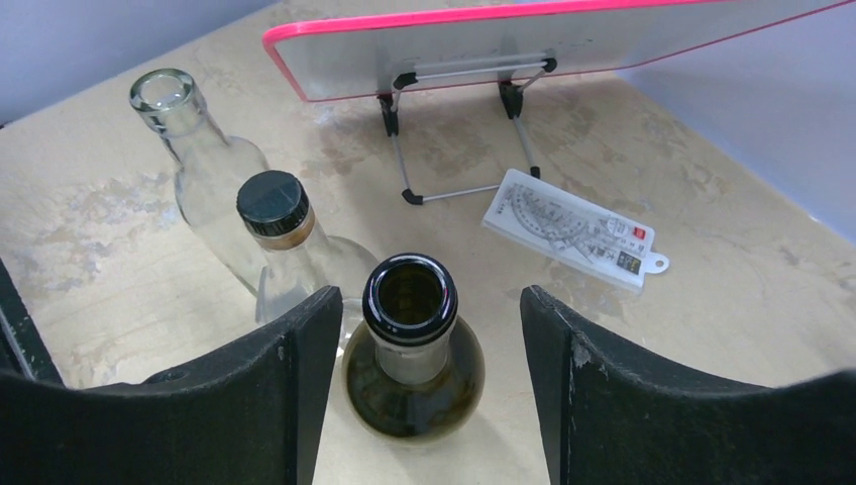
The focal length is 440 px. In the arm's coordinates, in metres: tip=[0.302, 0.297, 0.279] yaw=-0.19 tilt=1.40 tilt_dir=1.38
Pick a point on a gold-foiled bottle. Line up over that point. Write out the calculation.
Gold-foiled bottle: at (405, 408)
Spot straight below the gripper: (431, 294)
Error right in the image ≈ -0.010 m
Error up in the image ≈ -0.026 m
Image right, in the arm's axes = (cos(yaw), sin(yaw)) = (cos(-0.19), sin(-0.19)) = (0.982, -0.189)
Image up, in the arm's axes = (-sin(yaw), cos(yaw)) = (0.189, 0.982)
Move = error right * image right + error up * image up = -0.010 * (0.982, -0.189) + (-0.026) * (0.189, 0.982) = (-0.015, -0.024) m
Goal = tip + move = (0.302, 0.297) + (-0.015, -0.024) = (0.287, 0.273) m
Distance to move = sqrt((-0.015)^2 + (-0.024)^2) = 0.028 m
Lined up already (within 0.02 m)? 0.028 >= 0.02, so no
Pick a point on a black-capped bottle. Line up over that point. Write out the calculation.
Black-capped bottle: at (316, 260)
Spot straight below the gripper: (431, 294)
Error right in the image ≈ -0.057 m
Error up in the image ≈ 0.042 m
Image right, in the arm's axes = (cos(yaw), sin(yaw)) = (cos(-0.19), sin(-0.19)) = (0.982, -0.189)
Image up, in the arm's axes = (-sin(yaw), cos(yaw)) = (0.189, 0.982)
Move = error right * image right + error up * image up = -0.057 * (0.982, -0.189) + 0.042 * (0.189, 0.982) = (-0.048, 0.052) m
Goal = tip + move = (0.302, 0.297) + (-0.048, 0.052) = (0.254, 0.349) m
Distance to move = sqrt((-0.048)^2 + 0.052^2) = 0.071 m
Lined up already (within 0.02 m)? 0.071 >= 0.02, so no
